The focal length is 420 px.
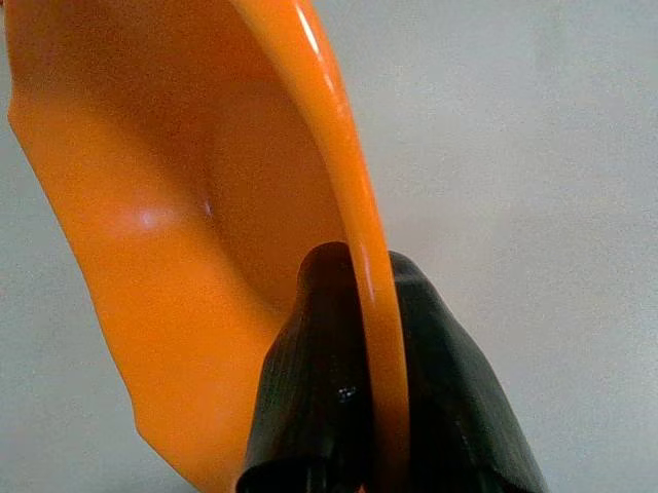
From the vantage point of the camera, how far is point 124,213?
0.18m

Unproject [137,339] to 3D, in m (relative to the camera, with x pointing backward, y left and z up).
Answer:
(-0.183, 0.083, -0.043)

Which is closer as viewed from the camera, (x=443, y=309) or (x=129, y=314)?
(x=443, y=309)

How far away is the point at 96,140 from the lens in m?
0.17

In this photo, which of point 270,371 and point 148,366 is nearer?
point 270,371

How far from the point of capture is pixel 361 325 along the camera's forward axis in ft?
0.20

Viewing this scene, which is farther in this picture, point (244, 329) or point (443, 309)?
point (244, 329)

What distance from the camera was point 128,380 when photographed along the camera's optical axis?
0.18 meters

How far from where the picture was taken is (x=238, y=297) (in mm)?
172

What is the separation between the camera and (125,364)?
0.18 metres

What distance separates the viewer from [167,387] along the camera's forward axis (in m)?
0.17

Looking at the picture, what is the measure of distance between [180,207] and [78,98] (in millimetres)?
57

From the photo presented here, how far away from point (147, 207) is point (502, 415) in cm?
16.5

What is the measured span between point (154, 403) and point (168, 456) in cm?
2.2

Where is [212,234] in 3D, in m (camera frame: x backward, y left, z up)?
(-0.176, 0.049, 0.003)

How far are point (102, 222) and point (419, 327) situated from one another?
16.7 cm

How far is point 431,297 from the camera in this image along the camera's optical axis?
6.7cm

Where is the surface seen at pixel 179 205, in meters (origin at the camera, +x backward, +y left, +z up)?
(-0.178, 0.063, 0.015)

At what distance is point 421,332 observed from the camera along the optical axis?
60 millimetres

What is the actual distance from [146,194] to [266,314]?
7.4cm

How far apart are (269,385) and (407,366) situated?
0.065 feet
